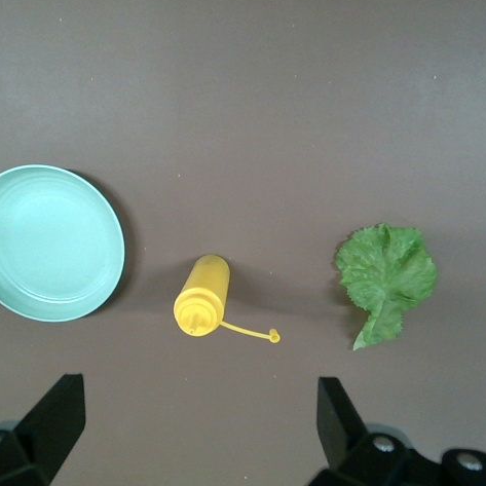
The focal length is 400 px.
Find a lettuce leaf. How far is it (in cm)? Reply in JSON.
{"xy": [386, 267], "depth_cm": 48.9}
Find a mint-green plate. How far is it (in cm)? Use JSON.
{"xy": [44, 234], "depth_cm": 50.3}
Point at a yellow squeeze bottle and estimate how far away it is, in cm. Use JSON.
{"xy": [199, 306], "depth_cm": 36.3}
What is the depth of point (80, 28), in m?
0.452
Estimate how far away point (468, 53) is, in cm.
44.2
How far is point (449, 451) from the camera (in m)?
0.101
